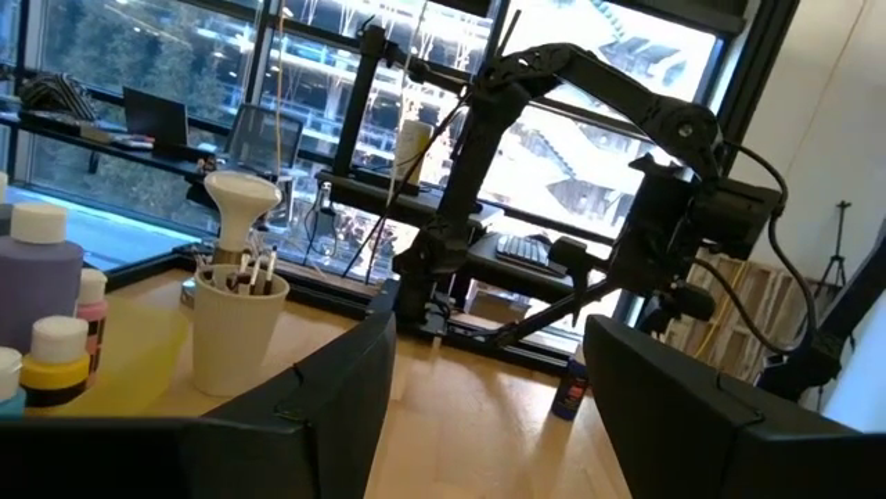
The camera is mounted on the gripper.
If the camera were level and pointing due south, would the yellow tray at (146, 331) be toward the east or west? east
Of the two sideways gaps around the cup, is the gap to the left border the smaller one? yes
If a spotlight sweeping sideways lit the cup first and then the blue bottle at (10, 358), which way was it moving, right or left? left
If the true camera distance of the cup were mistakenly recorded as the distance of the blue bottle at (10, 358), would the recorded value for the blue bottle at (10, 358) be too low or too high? too high
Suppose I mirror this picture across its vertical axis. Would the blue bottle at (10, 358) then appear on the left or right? right
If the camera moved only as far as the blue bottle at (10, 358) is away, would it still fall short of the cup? yes
